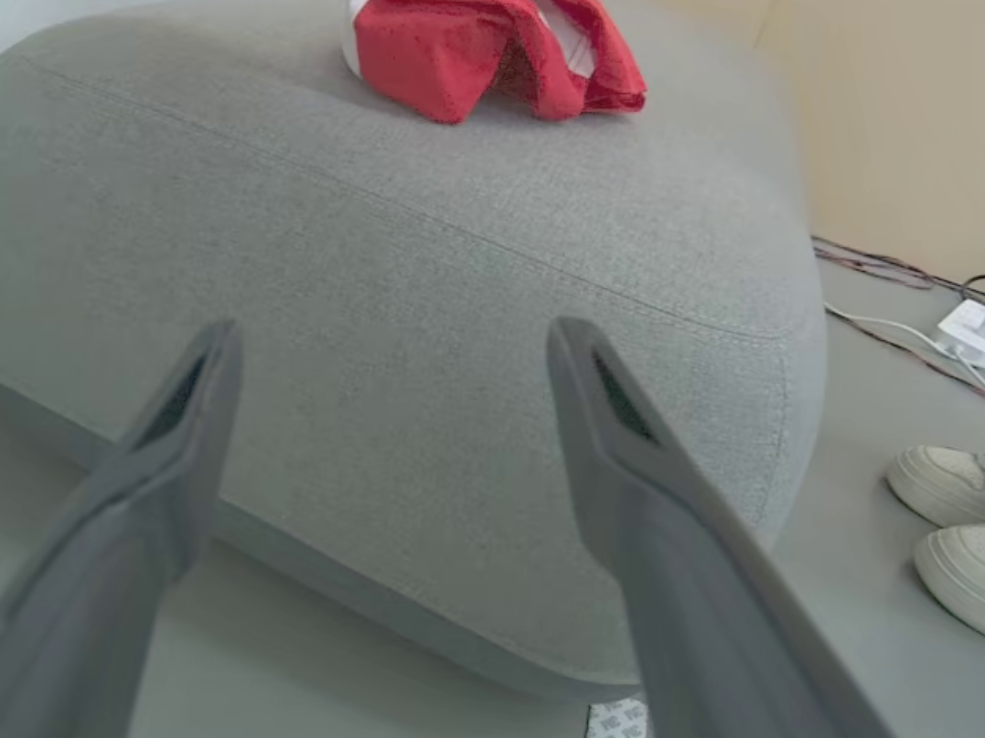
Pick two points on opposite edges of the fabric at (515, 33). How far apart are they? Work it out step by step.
Actual span ~ 16.3 cm
Edges: (343, 33), (619, 33)
Span in the image = 619 - 343 = 276 px
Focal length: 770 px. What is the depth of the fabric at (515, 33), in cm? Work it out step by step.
Distance from the camera = focal length * actual span / span in the image = 770 * 16.3 / 276 = 45.5 cm
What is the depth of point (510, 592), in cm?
41.1
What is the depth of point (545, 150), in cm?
44.3
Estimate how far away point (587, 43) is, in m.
0.456
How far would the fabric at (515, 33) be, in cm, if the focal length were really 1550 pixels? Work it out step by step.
Distance from the camera = focal length * actual span / span in the image = 1550 * 16.3 / 276 = 91.5 cm
